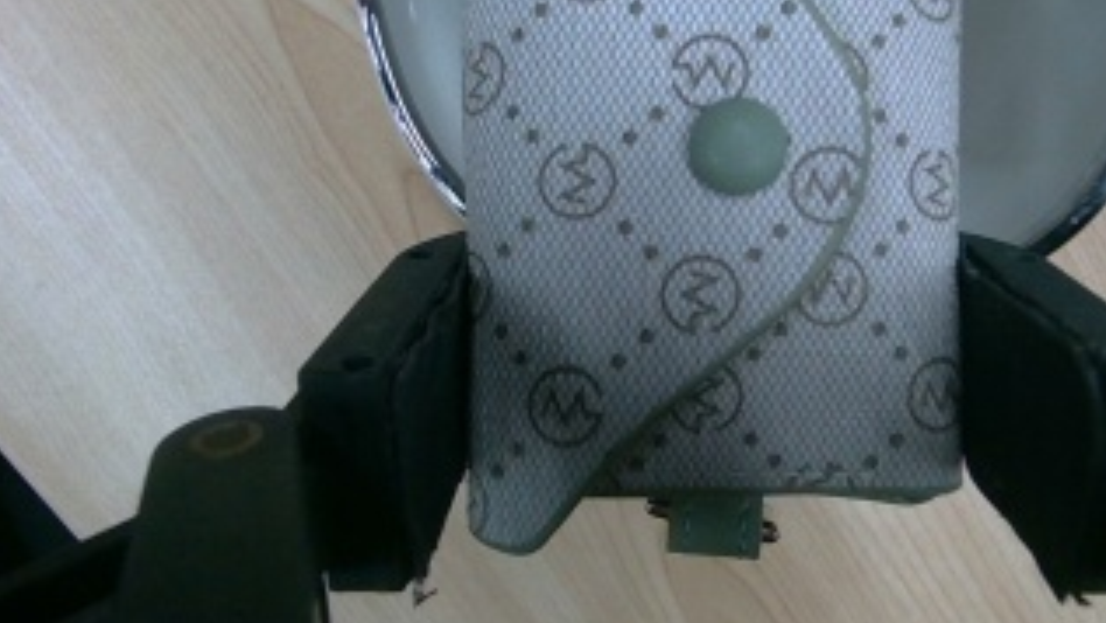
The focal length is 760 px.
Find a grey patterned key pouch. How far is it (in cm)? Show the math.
Pixel: (712, 47)
Endpoints: (470, 183), (953, 183)
Apparent span = 953 - 470 = 483 px
Physical span ~ 4.9 cm
Depth = focal length * physical span / apparent span = 760 * 4.9 / 483 = 7.7 cm
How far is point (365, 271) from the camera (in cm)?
20.3
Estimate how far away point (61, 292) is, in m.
0.196
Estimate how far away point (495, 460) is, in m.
0.077
